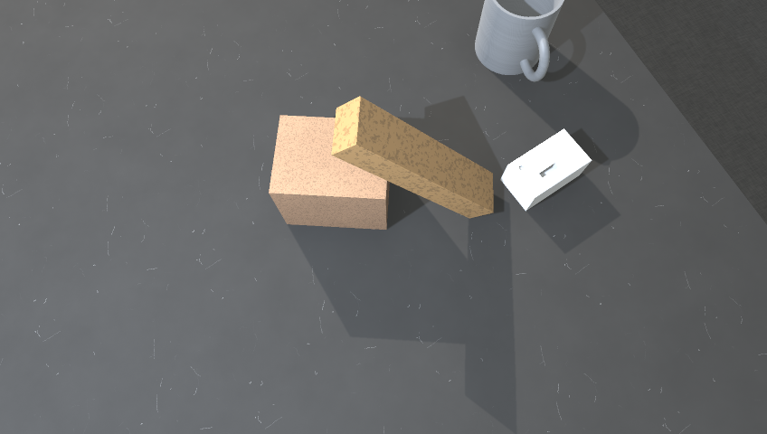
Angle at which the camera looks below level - 71 degrees
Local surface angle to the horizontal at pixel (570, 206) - 0 degrees
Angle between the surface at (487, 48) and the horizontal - 90 degrees
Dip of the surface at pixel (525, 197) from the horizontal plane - 90 degrees
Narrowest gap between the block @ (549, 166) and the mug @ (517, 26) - 6 centimeters
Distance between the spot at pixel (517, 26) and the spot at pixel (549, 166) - 14 centimeters
